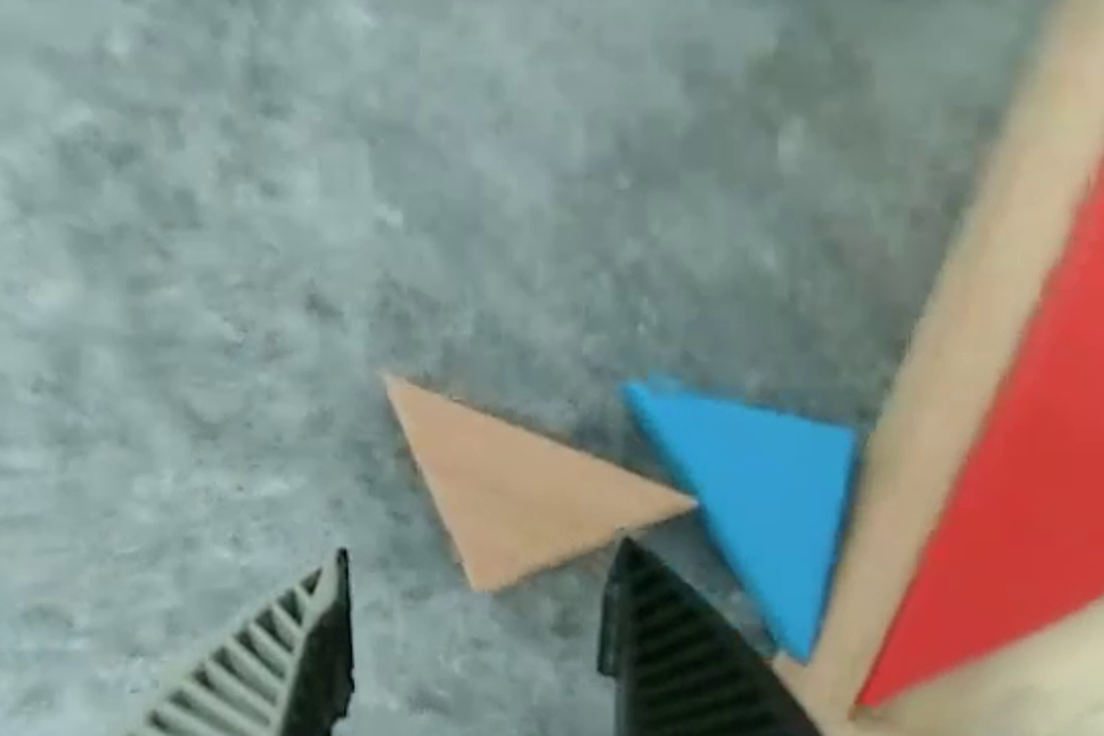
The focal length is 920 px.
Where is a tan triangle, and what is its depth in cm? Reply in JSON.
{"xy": [516, 498], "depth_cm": 13.1}
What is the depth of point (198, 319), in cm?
13.3
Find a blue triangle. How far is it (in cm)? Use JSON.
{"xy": [758, 486], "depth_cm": 13.2}
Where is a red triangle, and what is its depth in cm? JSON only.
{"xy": [1023, 518], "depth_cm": 13.3}
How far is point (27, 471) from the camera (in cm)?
13.7
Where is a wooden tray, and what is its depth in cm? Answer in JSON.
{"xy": [954, 365], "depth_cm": 12.9}
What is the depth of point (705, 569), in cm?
14.3
